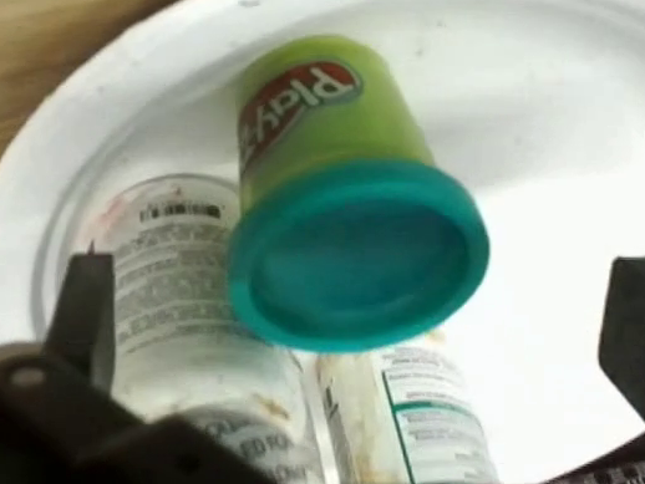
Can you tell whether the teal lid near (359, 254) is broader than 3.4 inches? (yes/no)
no

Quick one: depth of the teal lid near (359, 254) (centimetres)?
17.7

